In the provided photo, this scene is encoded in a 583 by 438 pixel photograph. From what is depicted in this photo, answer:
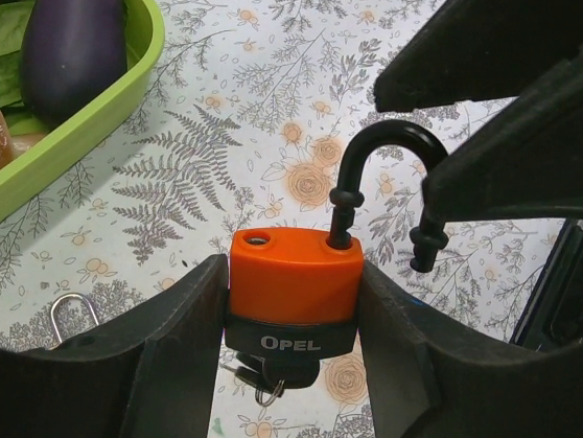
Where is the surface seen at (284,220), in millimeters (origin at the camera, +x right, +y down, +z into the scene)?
(-6, 1, 368)

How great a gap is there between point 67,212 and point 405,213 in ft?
0.982

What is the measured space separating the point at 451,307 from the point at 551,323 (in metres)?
0.103

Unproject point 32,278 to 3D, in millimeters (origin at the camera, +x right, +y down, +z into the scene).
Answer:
(-197, 45, 311)

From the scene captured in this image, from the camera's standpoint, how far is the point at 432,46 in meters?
0.125

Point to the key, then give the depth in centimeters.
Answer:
(264, 373), 14.3 centimeters

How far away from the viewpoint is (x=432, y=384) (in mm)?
64

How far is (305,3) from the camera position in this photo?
45.7cm

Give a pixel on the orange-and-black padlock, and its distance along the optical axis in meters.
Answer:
(287, 272), 0.123 meters

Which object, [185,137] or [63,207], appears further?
[185,137]

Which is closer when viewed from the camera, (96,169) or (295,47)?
(96,169)

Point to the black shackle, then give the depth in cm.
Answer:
(387, 136), 11.1 cm

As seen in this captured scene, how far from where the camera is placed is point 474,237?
15.83 inches

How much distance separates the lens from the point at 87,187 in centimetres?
34.2

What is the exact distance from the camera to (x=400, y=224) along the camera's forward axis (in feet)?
1.281

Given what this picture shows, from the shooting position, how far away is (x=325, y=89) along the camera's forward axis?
424mm

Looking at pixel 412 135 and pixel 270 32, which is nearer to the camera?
pixel 412 135

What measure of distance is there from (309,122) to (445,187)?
330 millimetres

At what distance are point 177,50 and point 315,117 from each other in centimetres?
15.1

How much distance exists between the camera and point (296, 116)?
406mm
